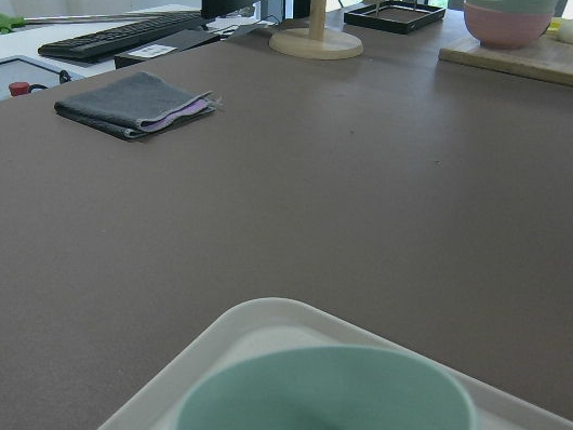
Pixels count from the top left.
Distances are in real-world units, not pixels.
Q: Kindly provide the distance between pixel (453, 176) and pixel (165, 428). Reply in plain English.
A: The direct distance between pixel (453, 176) and pixel (165, 428) works out to 322 millimetres.
Q: Need depth of pixel (453, 176) from the camera. Reply in plain English.
A: From the viewpoint of this photo, pixel (453, 176) is 438 millimetres away.
Q: How far does the camera sit from pixel (391, 199)? Reply in plain English.
A: Seen from the camera, pixel (391, 199) lies at a depth of 402 millimetres.
Q: How far does pixel (165, 13) lie from the point of view of this shot? Reply in plain English.
A: The distance between the lens and pixel (165, 13) is 1347 millimetres.
